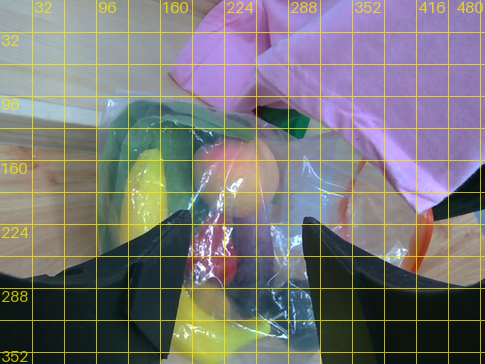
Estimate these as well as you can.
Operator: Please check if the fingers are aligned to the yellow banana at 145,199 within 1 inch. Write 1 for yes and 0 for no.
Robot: 0
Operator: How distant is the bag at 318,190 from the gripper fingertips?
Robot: Around 3.9 inches.
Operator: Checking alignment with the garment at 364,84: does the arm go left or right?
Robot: Right.
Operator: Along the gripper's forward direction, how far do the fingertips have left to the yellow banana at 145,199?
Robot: Around 1.3 inches.
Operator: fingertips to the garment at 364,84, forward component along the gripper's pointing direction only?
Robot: Around 2.7 inches.
